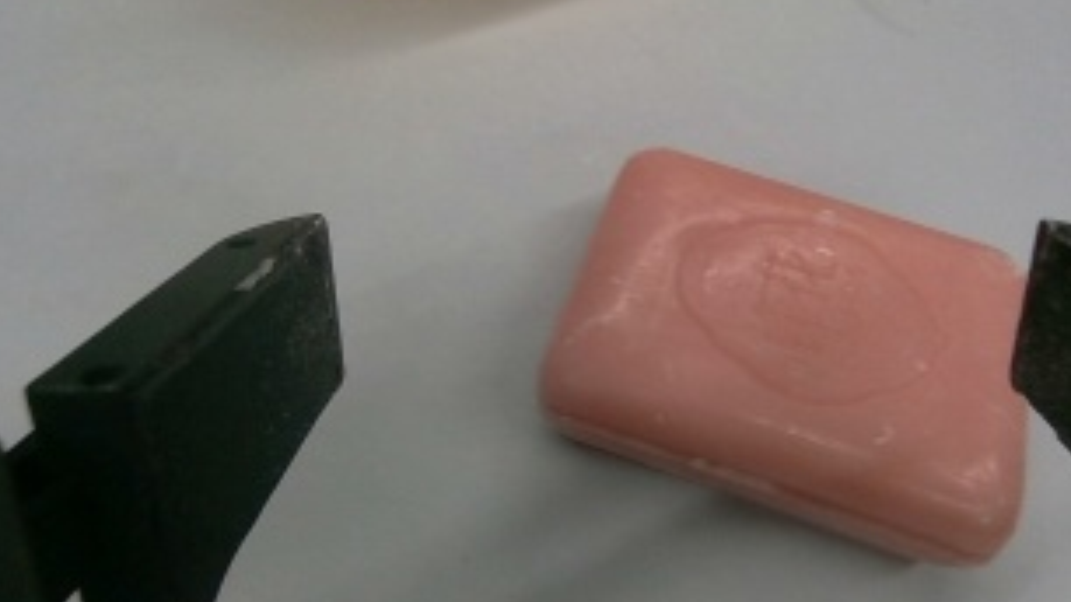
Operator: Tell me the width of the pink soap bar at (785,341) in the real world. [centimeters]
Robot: ~7.5 cm
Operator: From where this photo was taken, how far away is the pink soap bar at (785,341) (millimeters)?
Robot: ~123 mm
